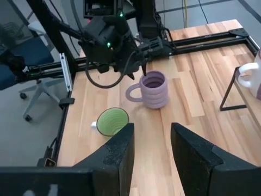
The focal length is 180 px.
1. Which sits further from the lens, the point at (45, 146) or the point at (210, 105)?
the point at (45, 146)
2. At what distance from the camera does the point at (43, 117) appear? Roughly is fine.
approximately 178 cm
3. Find the distance between the lilac mug seen at (152, 89) and the point at (210, 105). Roughly is fine.
approximately 20 cm
4. Depth-wise, the lilac mug seen at (152, 89) or the point at (181, 78): which comes first?
the lilac mug seen at (152, 89)
5. Find the distance between the point at (186, 168) and the point at (43, 117). Roughly is fine.
approximately 192 cm
6. If I drew a straight line from the point at (45, 146) to the point at (181, 78), how long would it be? Roughly is fine.
approximately 141 cm
7. Depth reading at the point at (230, 64)? Roughly is fine.
approximately 65 cm
8. Would you say the point at (99, 141) or the point at (186, 168) is farther from the camera?
the point at (99, 141)
